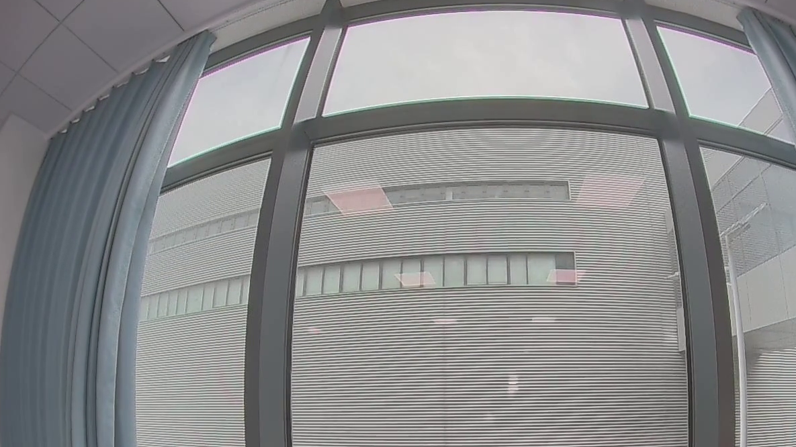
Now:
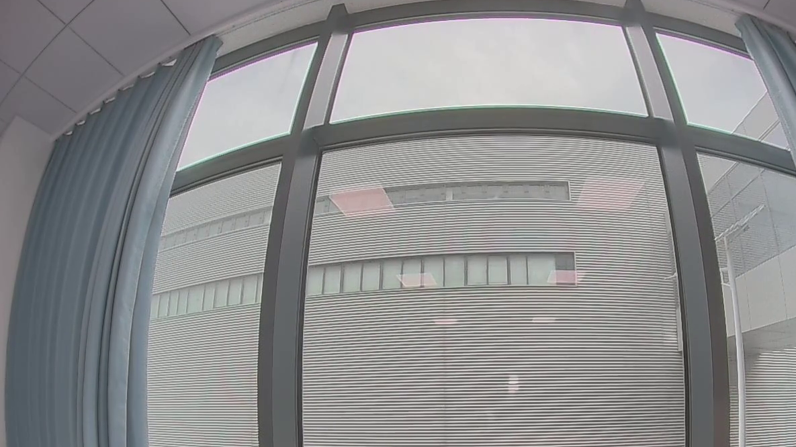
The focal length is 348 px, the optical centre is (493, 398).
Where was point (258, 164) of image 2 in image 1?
[248, 159]
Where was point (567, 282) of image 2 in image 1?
[567, 281]
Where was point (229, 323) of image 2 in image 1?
[218, 321]
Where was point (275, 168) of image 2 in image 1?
[265, 163]
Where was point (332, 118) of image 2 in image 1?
[324, 111]
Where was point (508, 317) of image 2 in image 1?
[504, 315]
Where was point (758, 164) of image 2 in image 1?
[763, 159]
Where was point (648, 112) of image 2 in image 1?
[649, 104]
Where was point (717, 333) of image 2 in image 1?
[722, 332]
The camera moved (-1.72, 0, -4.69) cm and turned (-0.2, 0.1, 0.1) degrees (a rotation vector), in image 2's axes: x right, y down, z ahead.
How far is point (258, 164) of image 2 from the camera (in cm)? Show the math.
Same point in image 1: (248, 159)
Lens distortion: too large to triangulate
Depth by eye ≈ 109.1 cm
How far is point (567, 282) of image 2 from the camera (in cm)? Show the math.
Same point in image 1: (567, 281)
Lens distortion: small
Corrected for the turn = (567, 281) rotated by (0.2, -0.1, -0.1) degrees = (566, 280)
Shift in y = 280 - 282 = -2 px, too small to triangulate
Depth by eye ≈ 115.5 cm
